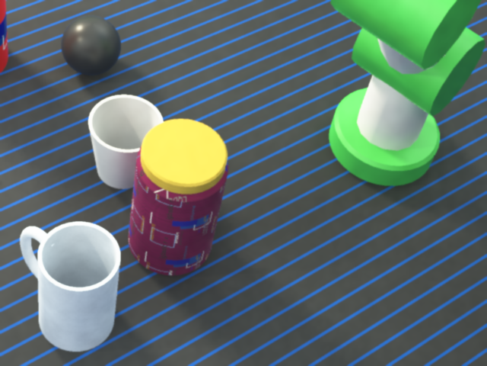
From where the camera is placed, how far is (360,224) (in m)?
1.10

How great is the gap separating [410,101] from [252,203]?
0.20 m

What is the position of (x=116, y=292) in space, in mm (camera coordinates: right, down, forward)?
(-115, 99, 930)

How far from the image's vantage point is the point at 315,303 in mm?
1032

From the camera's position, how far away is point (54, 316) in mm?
918

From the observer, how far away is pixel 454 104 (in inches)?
48.38

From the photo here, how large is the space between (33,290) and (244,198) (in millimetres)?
245

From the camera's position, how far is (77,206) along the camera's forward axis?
106.0 centimetres

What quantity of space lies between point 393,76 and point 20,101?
40.9 centimetres

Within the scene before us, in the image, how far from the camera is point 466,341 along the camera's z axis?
3.384 ft

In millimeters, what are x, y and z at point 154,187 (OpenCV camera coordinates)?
(-80, 4, 923)

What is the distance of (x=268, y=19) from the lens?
1270mm

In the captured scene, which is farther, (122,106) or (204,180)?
(122,106)

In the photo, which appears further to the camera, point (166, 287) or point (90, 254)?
point (166, 287)

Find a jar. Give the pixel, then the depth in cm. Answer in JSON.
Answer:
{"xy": [176, 196], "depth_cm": 92.0}

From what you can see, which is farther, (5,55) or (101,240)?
(5,55)

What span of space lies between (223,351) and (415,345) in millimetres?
194

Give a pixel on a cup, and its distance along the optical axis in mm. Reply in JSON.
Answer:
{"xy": [121, 132], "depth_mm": 1090}

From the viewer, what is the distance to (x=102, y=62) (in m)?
1.13
